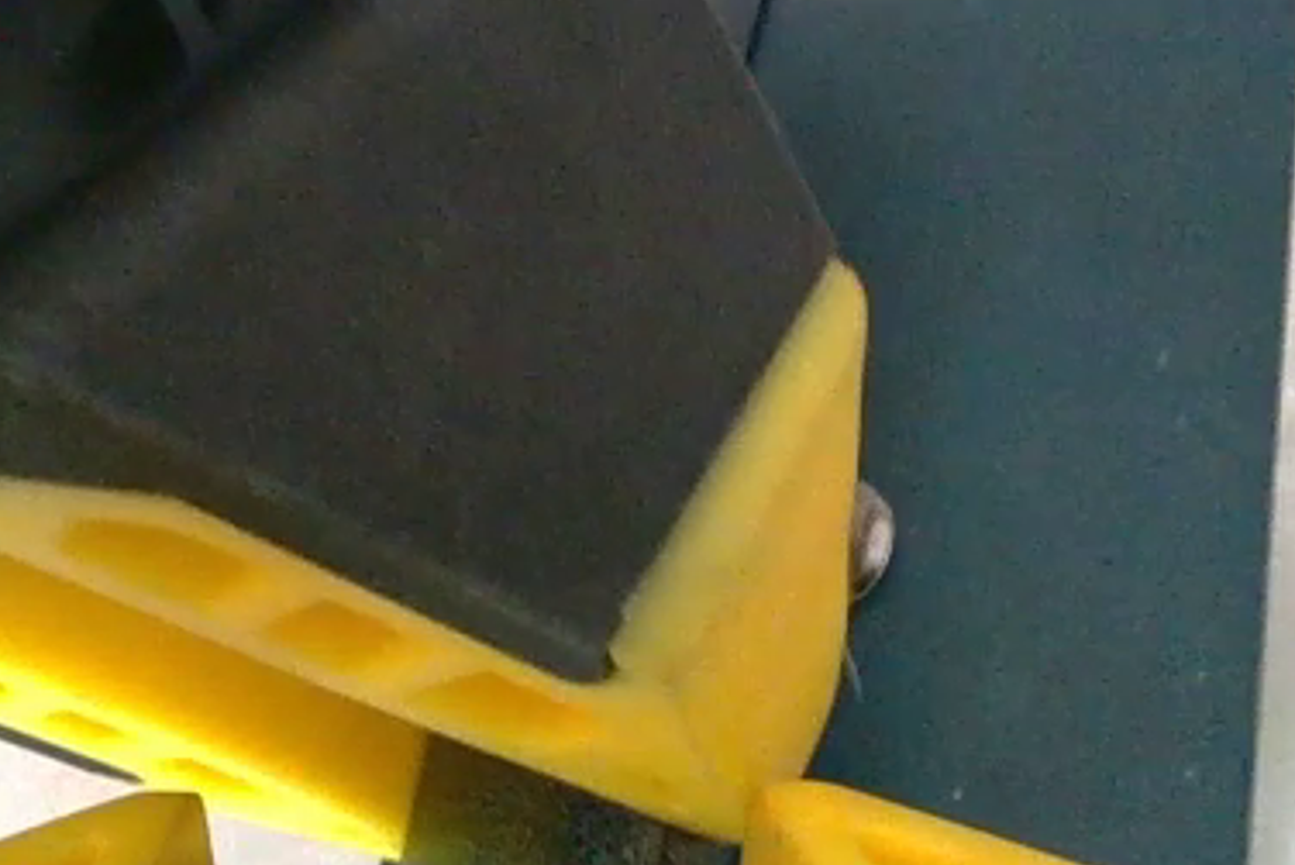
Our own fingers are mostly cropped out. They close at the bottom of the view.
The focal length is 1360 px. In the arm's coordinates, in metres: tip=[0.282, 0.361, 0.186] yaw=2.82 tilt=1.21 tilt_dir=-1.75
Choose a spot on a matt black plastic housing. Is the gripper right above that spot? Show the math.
Matt black plastic housing: pixel (332, 208)
Spot straight below the gripper: (474, 860)
Offset right in the image ≈ 0.010 m, after correcting for the viewing angle (in raw pixels, the point is left of the landing spot)
Offset up in the image ≈ 0.014 m
Image right, in the arm's axes = (cos(yaw), sin(yaw)) = (cos(2.82), sin(2.82)) = (-0.949, 0.316)
Image up, in the arm's axes = (-sin(yaw), cos(yaw)) = (-0.316, -0.949)
Move = offset right × image right + offset up × image up = 0.010 × (-0.949, 0.316) + 0.014 × (-0.316, -0.949) = (-0.014, -0.010) m
Target = tip + move = (0.282, 0.361) + (-0.014, -0.010) = (0.268, 0.351) m
Distance to move = √((-0.014)² + (-0.010)²) = 0.017 m
Lined up (within 0.02 m)? 0.017 < 0.02, so yes
